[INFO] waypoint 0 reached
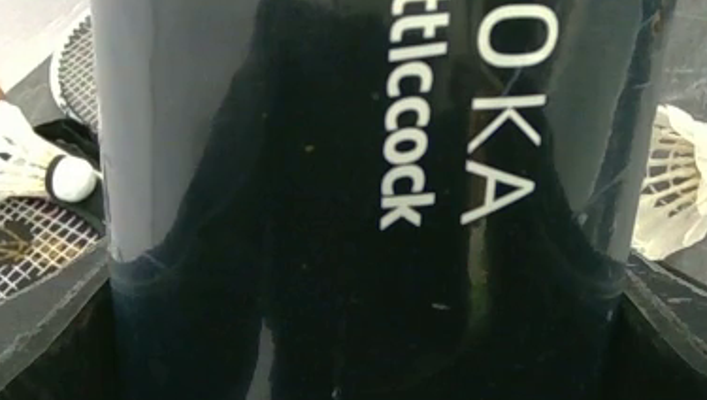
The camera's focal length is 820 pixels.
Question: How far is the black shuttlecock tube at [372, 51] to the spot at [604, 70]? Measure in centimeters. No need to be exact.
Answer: 2

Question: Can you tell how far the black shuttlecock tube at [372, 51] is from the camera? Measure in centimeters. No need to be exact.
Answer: 7

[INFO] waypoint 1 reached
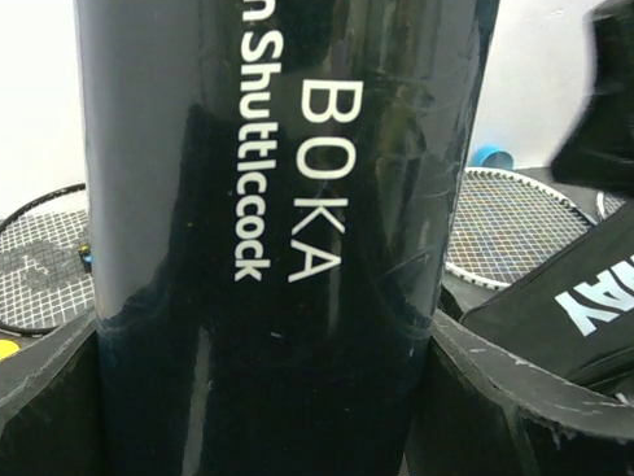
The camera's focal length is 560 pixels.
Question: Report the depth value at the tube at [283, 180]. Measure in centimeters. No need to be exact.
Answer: 7

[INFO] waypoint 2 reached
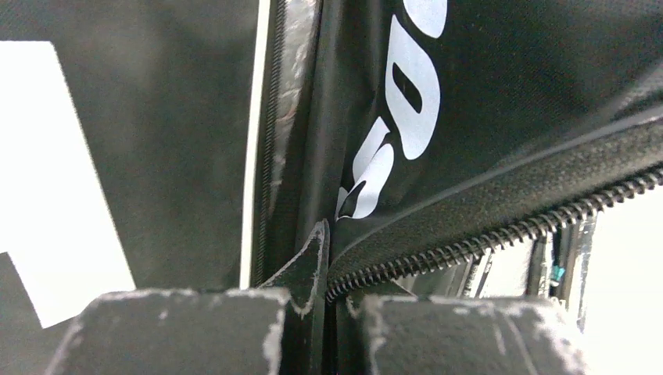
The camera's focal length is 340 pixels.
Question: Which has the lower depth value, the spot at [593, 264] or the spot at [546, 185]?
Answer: spot at [546, 185]

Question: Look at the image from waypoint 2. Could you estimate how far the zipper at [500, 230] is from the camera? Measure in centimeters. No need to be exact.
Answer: 7

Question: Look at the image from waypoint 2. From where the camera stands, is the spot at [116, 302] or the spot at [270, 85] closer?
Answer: spot at [116, 302]

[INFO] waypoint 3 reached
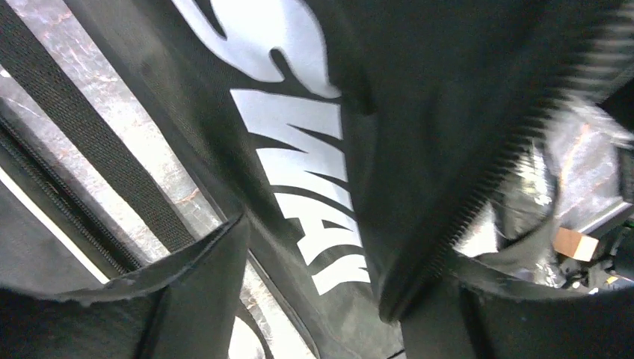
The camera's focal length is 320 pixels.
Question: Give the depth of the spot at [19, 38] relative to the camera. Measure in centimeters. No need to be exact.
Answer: 15

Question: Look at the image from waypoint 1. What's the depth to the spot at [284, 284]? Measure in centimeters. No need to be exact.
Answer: 8

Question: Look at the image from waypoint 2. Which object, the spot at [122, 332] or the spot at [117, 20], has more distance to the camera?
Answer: spot at [117, 20]

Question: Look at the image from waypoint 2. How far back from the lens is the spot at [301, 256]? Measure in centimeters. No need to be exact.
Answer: 10

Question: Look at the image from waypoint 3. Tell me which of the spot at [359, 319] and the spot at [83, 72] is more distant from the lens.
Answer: spot at [359, 319]

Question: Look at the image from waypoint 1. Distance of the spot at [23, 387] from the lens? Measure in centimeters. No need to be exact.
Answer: 8

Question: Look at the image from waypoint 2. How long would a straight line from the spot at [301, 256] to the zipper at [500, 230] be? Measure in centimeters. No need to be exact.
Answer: 6

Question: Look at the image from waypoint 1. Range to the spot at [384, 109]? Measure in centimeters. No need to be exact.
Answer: 7

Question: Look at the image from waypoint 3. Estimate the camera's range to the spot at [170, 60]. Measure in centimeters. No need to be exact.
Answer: 17

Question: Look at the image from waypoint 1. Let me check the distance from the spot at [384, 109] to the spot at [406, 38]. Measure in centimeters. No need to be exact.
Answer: 1

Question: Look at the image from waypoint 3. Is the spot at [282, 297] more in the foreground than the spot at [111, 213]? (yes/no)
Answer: no

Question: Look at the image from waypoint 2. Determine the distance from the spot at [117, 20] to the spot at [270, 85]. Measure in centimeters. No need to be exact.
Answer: 6

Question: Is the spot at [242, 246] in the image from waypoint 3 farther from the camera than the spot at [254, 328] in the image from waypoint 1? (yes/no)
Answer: yes

